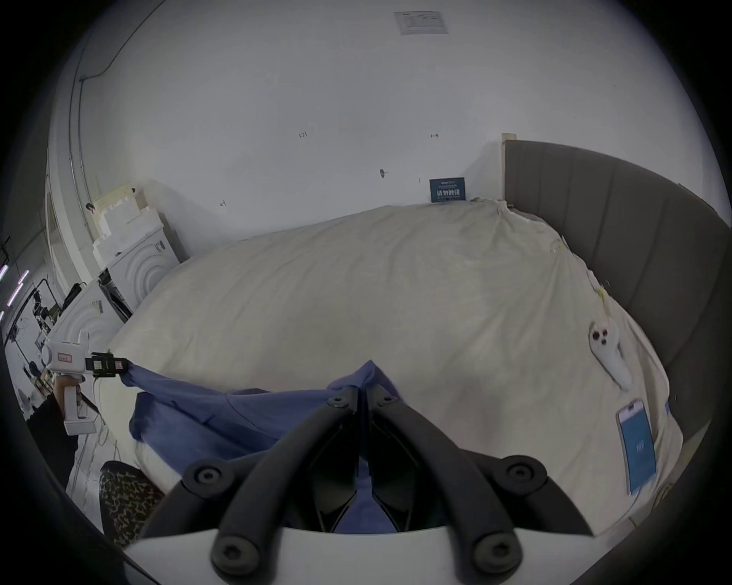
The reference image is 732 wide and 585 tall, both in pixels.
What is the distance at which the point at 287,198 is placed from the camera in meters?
1.063

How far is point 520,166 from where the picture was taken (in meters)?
0.606

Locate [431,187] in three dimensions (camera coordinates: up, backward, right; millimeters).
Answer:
(521, -954, 319)

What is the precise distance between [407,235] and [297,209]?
713 mm

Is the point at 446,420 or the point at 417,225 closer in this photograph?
the point at 446,420

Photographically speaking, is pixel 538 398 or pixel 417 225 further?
pixel 417 225

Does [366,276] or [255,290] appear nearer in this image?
[366,276]

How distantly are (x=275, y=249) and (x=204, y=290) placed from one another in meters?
0.347

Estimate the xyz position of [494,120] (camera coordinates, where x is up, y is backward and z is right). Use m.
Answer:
(0.815, -0.685, 0.604)

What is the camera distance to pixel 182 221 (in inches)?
46.85

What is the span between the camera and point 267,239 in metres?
1.014

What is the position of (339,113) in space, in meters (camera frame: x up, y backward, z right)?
(0.834, -0.776, -0.125)

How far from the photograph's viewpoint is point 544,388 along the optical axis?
225 mm

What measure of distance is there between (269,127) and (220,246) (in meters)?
0.781

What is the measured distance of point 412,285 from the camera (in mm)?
473

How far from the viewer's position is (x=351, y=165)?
0.935m

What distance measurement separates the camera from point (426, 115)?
2.428 ft

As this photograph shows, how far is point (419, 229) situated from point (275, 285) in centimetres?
49.8

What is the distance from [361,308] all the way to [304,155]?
90.7 cm

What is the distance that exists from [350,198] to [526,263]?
872 millimetres

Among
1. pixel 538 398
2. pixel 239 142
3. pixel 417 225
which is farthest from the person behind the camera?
pixel 239 142

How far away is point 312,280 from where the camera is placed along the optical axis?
0.578 metres

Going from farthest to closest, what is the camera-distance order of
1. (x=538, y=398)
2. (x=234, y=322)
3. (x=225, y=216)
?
(x=225, y=216), (x=234, y=322), (x=538, y=398)
